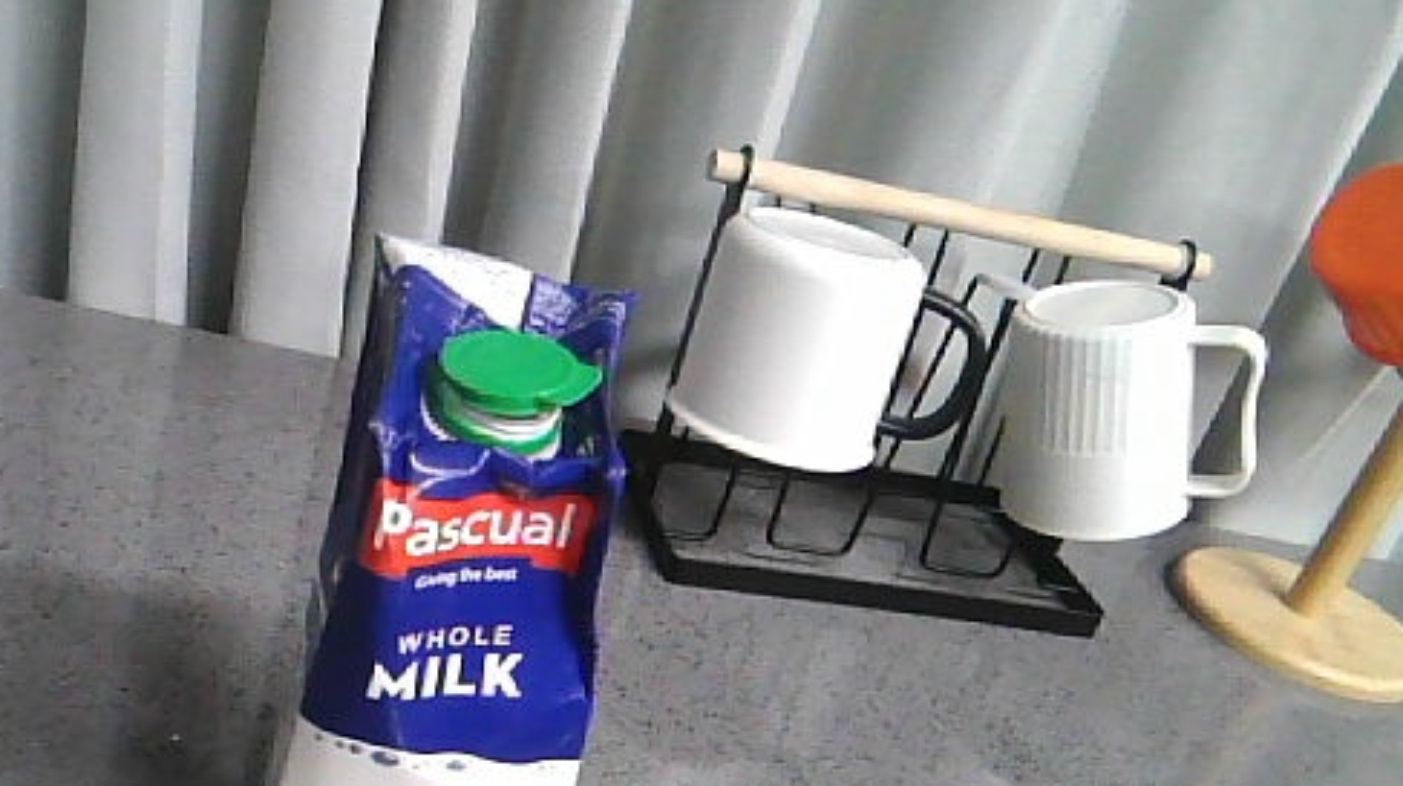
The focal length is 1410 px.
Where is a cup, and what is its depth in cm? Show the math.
Pixel: (1099, 352)
Edge pixels: (1115, 538), (1144, 283)
Apparent size = sqrt((1144 - 1115)^2 + (538 - 283)^2) = 257 px
Real size ≈ 11.6 cm
Distance from the camera = focal length * real size / apparent size = 1410 * 11.6 / 257 = 63.6 cm
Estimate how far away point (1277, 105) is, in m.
0.727
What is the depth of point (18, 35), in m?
0.677
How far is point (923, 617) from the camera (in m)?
0.675
